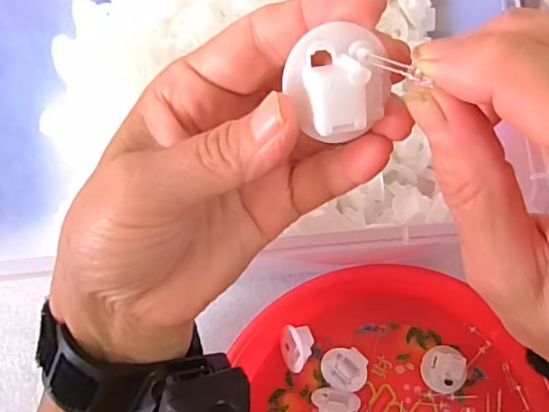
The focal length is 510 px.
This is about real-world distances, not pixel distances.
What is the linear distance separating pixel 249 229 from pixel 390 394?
0.205 meters

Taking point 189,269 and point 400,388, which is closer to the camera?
point 189,269

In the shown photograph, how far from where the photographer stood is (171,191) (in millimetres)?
169

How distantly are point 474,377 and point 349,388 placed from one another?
9.0cm

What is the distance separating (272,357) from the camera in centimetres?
36.3

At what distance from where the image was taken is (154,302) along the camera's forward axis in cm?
20.1

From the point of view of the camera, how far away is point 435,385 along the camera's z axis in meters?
0.333

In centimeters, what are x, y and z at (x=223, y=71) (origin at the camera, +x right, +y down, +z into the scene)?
(-1.5, -4.2, 18.1)

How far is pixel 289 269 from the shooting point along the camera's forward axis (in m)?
0.389

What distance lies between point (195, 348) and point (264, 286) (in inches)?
5.92

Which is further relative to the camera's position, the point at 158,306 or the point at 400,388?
the point at 400,388

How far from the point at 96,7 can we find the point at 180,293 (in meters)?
0.322

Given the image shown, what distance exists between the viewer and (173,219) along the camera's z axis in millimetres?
176

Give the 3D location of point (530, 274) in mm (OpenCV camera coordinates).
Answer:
(73, 19, 136)

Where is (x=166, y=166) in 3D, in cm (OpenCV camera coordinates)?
(-3.1, -1.1, 16.9)

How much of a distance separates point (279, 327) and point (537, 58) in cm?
28.5

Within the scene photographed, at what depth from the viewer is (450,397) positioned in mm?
332

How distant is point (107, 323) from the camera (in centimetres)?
21.1

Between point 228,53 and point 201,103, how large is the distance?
0.019m

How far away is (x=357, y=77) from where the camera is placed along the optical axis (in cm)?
14.4
